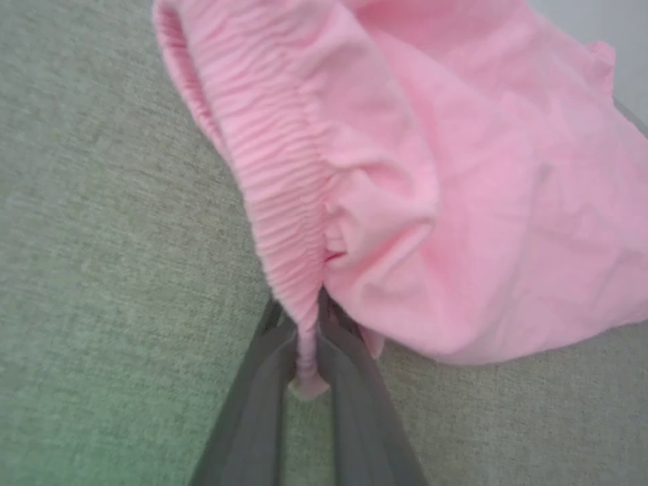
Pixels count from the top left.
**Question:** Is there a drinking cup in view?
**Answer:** No, there is no drinking cup in view.

**Question:** If you measured straight from the waistband at x=288, y=222 to the spot at pixel x=211, y=231 with a ruler, what would you get?
**Answer:** 30 mm

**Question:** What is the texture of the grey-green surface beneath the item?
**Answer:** It has a fine, speckled, woven-looking texture.

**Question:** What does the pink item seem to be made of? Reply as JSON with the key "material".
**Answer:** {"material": "fabric"}

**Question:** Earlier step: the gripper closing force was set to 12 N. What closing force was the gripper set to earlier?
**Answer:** The gripper closing force was set to 12 N.

